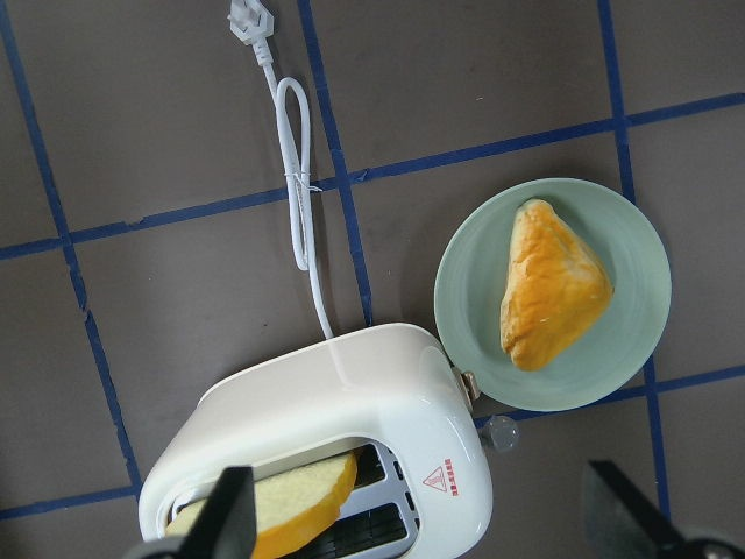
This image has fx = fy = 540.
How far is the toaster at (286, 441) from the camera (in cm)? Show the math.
Actual size: about 19.7 cm
Edge pixels: (172, 441), (479, 441)
Apparent size = 479 - 172 = 307 px
Depth = focal length * actual size / apparent size = 540 * 19.7 / 307 = 34.7 cm
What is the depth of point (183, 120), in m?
0.447
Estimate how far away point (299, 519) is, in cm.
26.0
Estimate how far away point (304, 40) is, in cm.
43.6
